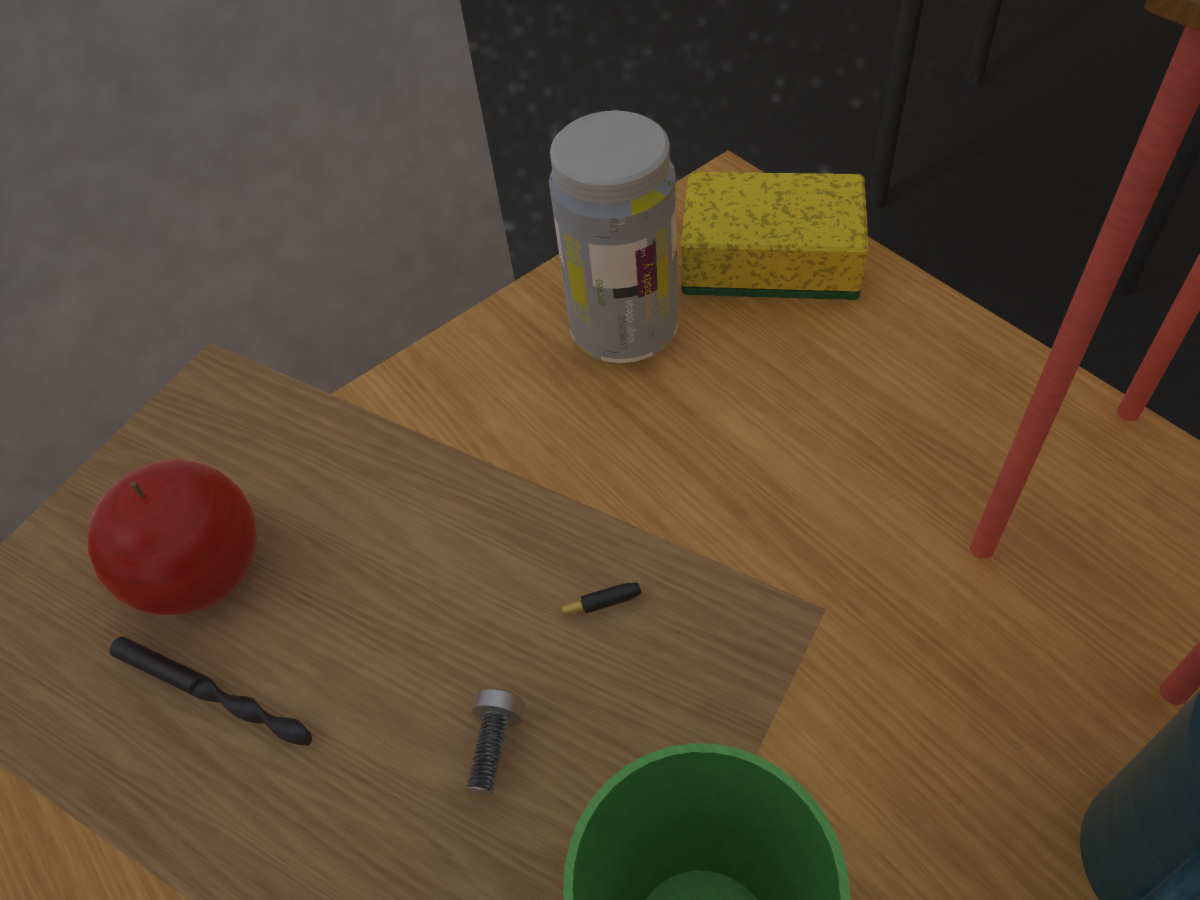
<question>quick q: the sponge @ (774, 235) farther from cam than the surface at (592, 849)? True or false?</question>
<answer>True</answer>
<question>Based on this photo, what's the distance between the surface at (1180, 555) and the surface at (763, 541)? In mm, please.</question>
<answer>198</answer>
<question>In this image, is the bolt @ (491, 736) over 300mm away from the camera? True or false?</question>
<answer>True</answer>
<question>Looking at this photo, what's the depth of the jar @ (616, 234)? In mm, please.</question>
<answer>497</answer>
